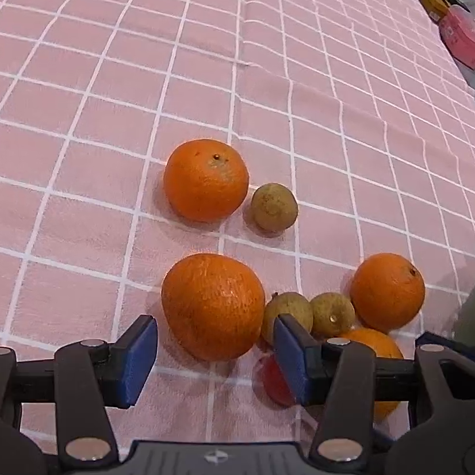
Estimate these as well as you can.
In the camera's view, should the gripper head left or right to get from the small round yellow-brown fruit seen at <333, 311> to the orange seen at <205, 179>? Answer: Left
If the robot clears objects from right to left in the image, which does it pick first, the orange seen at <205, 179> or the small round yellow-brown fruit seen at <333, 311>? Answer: The small round yellow-brown fruit
